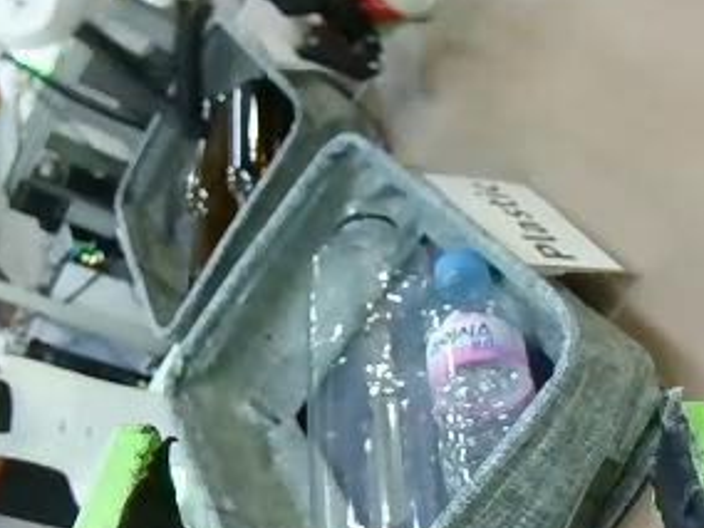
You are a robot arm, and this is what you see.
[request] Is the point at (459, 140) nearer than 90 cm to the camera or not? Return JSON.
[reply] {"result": true}
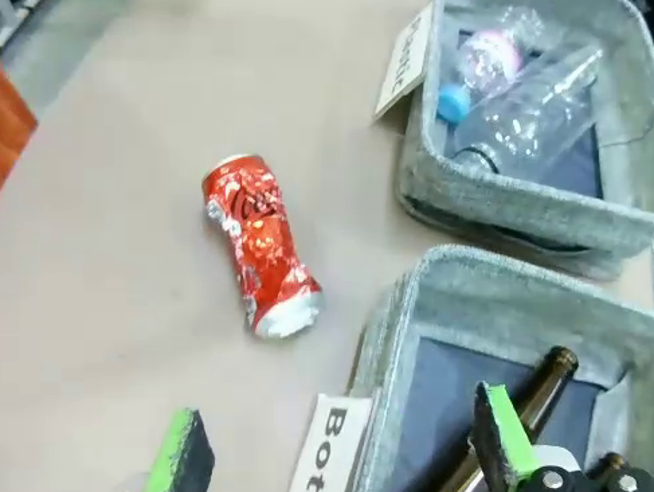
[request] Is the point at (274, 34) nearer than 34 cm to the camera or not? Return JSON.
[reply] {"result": false}
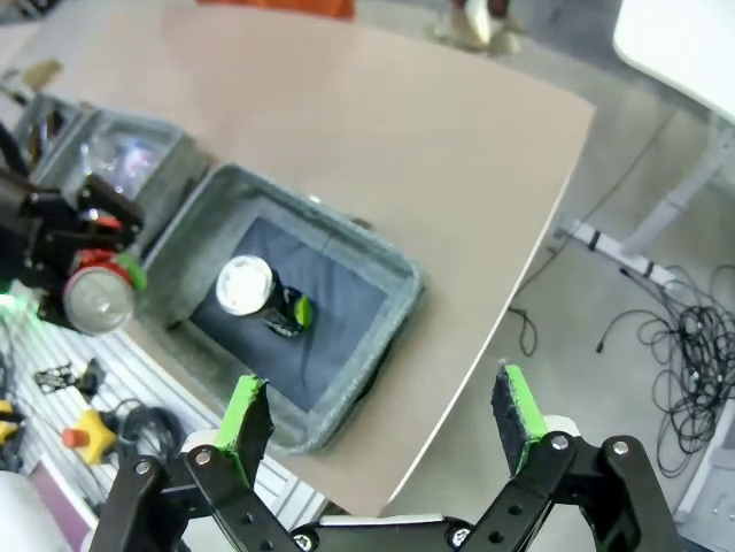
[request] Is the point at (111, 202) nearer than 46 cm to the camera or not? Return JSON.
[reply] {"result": true}
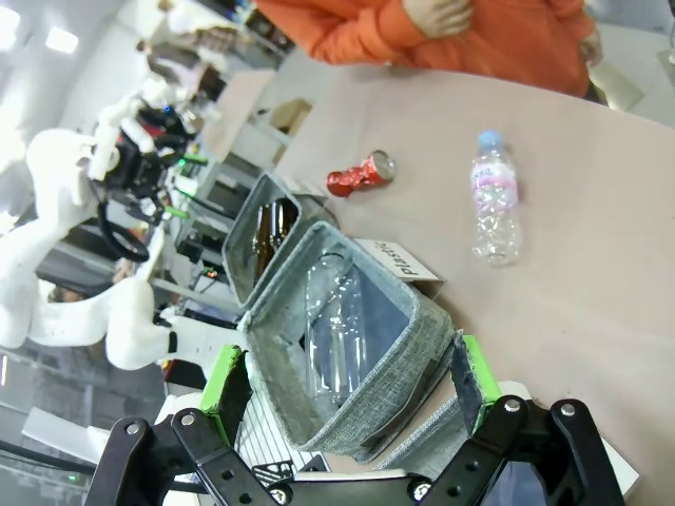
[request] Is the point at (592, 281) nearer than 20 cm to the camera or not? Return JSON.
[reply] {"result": false}
